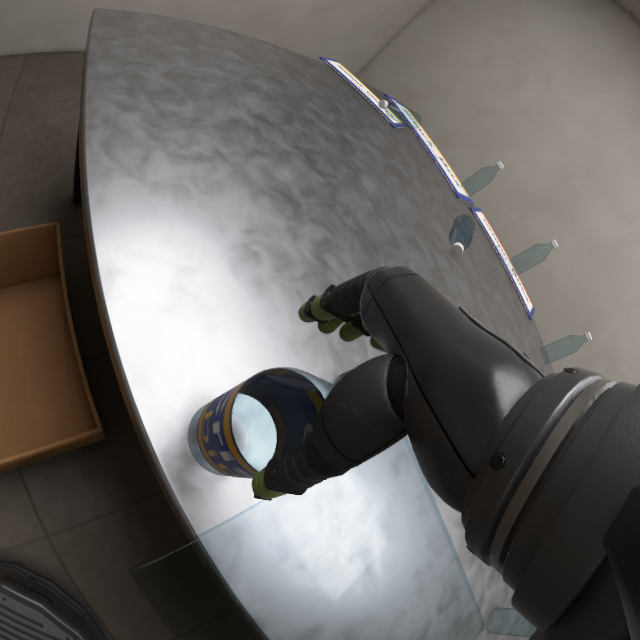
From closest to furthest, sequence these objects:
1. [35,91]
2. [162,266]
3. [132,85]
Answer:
[162,266] → [132,85] → [35,91]

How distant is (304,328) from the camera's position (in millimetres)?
409

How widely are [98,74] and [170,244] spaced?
1.296 ft

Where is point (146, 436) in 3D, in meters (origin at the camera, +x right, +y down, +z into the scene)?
(-0.156, 0.104, 0.251)

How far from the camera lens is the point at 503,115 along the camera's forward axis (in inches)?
68.36

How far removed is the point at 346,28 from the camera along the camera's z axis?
74.05 inches

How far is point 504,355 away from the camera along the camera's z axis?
7.7 cm

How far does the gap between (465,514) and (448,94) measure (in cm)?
278.5

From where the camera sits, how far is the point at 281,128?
0.57 m

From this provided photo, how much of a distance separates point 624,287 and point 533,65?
1644 millimetres

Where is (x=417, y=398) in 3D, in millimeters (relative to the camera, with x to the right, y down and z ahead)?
(26, 21, 83)

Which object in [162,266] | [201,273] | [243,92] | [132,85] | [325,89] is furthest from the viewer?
[325,89]

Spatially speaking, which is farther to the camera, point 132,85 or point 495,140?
point 495,140

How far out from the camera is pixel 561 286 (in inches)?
69.96

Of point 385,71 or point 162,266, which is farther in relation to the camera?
point 385,71

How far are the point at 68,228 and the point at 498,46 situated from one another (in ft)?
9.41

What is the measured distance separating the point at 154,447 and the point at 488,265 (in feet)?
3.48

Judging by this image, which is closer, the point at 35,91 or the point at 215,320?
the point at 215,320

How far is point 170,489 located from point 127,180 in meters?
0.35

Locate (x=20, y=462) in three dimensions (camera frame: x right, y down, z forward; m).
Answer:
(-0.687, 0.327, 0.468)

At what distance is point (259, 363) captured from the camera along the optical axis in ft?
1.15

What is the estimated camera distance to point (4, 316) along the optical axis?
2.151 ft

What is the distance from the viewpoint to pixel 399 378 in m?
0.10
